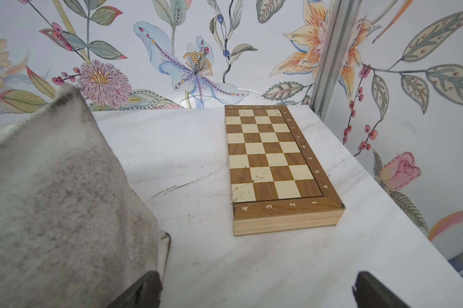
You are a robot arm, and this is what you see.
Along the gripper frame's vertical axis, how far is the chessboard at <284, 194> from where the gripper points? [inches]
1.4 in down.
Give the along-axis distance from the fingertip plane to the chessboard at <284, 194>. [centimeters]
12.9 cm.
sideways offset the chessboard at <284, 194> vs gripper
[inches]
1.2 in right.
